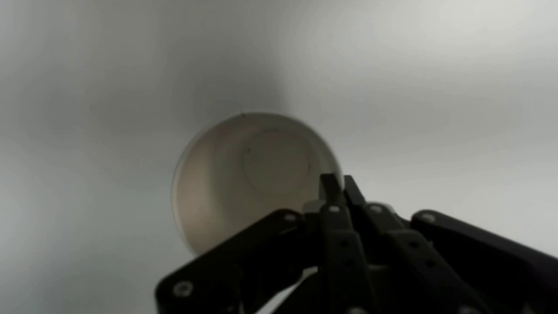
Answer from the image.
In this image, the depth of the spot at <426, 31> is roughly twenty-eight centimetres.
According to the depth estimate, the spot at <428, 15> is twenty-eight centimetres from the camera.
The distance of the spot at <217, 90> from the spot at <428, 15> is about twenty centimetres.
